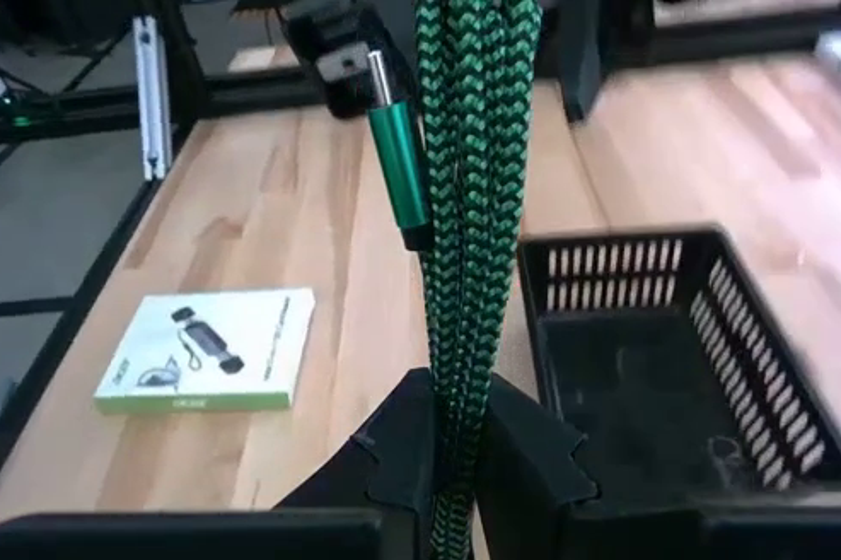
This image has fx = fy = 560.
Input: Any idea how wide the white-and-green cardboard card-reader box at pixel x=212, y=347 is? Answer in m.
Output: Just about 0.117 m.
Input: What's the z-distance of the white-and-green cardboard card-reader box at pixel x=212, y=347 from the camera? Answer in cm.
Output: Its depth is about 33.3 cm.
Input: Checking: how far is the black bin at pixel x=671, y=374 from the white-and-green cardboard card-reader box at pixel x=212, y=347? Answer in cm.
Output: About 26.2 cm apart.
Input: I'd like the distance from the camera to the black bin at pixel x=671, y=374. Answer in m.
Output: 0.299 m.
